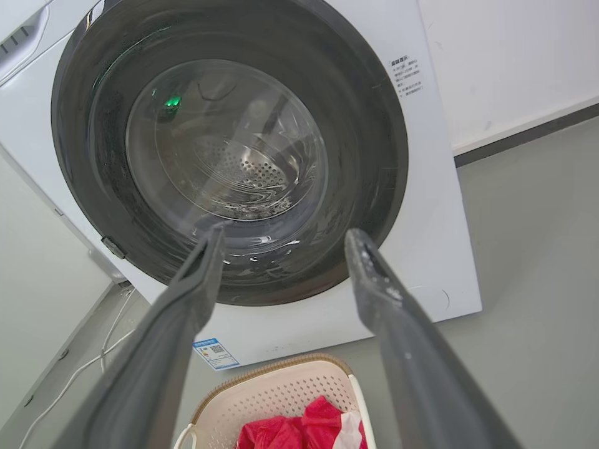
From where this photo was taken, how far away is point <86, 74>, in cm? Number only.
35.5
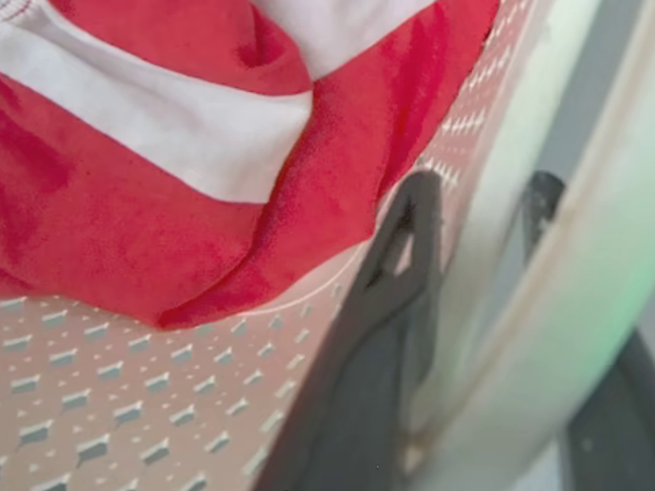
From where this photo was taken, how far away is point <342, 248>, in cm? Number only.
22.7
